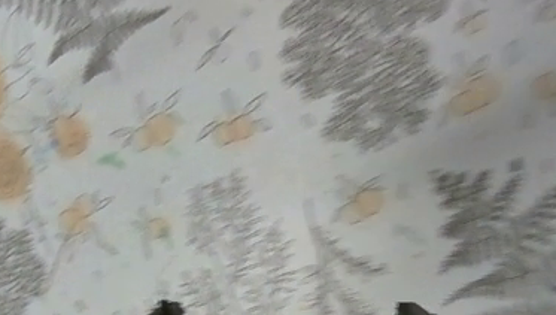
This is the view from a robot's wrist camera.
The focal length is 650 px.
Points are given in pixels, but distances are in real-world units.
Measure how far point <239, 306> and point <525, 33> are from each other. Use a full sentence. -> The segment joining point <239, 306> and point <525, 33> has a length of 0.157 metres.
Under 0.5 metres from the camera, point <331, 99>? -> Yes
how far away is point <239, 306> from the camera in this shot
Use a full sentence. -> The estimated depth of point <239, 306> from the camera is 0.274 metres.
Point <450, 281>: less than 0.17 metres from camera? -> No
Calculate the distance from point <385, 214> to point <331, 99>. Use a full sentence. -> Measured point to point, point <385, 214> and point <331, 99> are 0.051 metres apart.
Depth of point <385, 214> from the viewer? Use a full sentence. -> In this image, the depth of point <385, 214> is roughly 0.257 metres.
